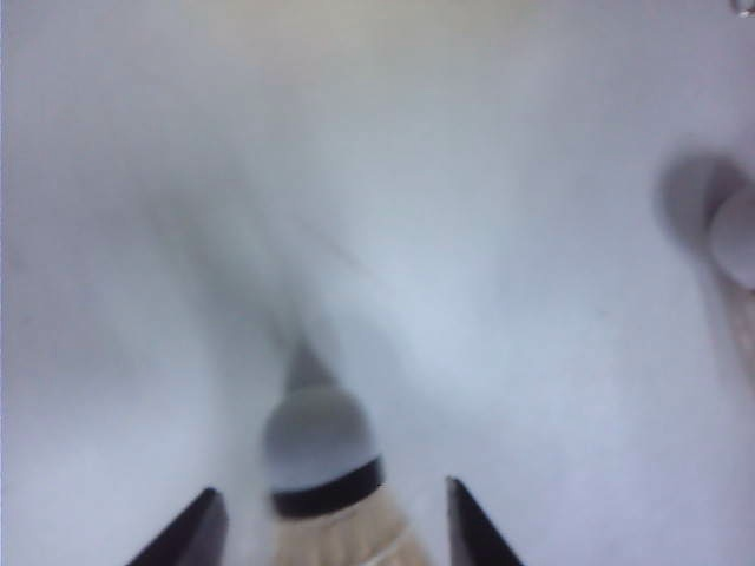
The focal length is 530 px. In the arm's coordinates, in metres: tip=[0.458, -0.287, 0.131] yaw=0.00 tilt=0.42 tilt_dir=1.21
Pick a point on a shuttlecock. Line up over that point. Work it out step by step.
Shuttlecock: at (349, 506)
Where the gripper would land: (328, 444)
Gap right in the image ≈ 0.005 m
Gap up in the image ≈ -0.013 m
Image right, in the arm's axes = (cos(yaw), sin(yaw)) = (cos(0.00), sin(0.00)) = (1.000, 0.000)
Image up, in the arm's axes = (-sin(yaw), cos(yaw)) = (0.000, 1.000)
Move = gap right × image right + gap up × image up = 0.005 × (1.000, 0.000) + (-0.013) × (0.000, 1.000) = (0.005, -0.013) m
Target = tip + move = (0.458, -0.287) + (0.005, -0.013) = (0.463, -0.300) m
Length of the move = √(0.005² + (-0.013)²) = 0.014 m
Lined up to begin with (within 0.02 m)? 0.014 < 0.02, so yes
